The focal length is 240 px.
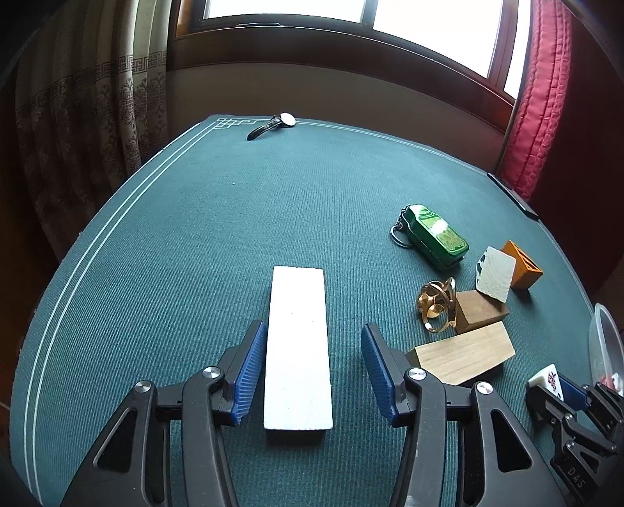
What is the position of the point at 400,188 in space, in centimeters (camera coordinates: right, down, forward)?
(10.7, -9.2, 26.8)

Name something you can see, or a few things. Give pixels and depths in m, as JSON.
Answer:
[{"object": "long white block", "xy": [298, 347], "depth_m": 0.106}, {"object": "green keychain case", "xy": [435, 236], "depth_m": 0.177}, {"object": "wristwatch", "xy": [275, 124], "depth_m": 0.336}]

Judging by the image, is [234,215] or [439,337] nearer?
[439,337]

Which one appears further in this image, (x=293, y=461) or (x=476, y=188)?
(x=476, y=188)

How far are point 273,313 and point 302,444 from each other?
0.07m

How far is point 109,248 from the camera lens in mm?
148

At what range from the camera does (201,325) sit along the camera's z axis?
0.411 feet

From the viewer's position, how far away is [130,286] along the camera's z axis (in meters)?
0.13

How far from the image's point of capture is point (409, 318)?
0.484 feet

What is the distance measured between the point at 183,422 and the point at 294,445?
63 millimetres

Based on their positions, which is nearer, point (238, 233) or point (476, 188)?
point (238, 233)

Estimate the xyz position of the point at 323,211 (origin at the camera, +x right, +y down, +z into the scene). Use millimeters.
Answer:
(9, -47, 211)

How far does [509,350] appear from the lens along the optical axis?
0.395 ft

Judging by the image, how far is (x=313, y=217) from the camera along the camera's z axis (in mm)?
203

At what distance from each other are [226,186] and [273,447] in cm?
22.3

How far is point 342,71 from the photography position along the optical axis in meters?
0.47

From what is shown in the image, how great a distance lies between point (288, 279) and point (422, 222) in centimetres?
12.8

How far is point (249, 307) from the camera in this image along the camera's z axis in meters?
0.14
